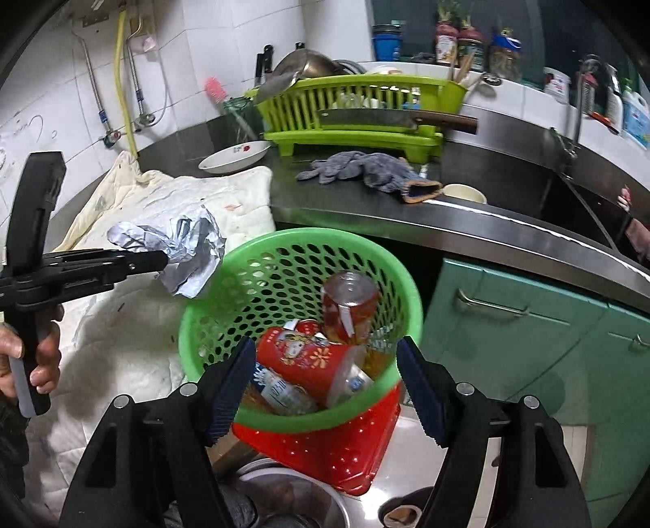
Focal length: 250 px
How much further from the lens than the red cup at x=309, y=362 is the point at x=385, y=208 in centimeters? Leave out the unit.
6.8
does the point at x=298, y=141 sit closer to the lens than the green basket at x=211, y=309 does
no
I'm wondering how far the point at x=133, y=133 is from the red cup at x=309, y=362. [centimeters] Leave out the unit.
84.3
Checking: how far is the point at x=133, y=133 from my camera right now in centimeters? Leave out the unit.
51.6
Find which of the point at x=173, y=261 and the point at x=499, y=182 lies farther from the camera.
point at x=499, y=182
What depth does the camera see the point at x=496, y=274 at in centimeters? Leave out the unit.
28.3
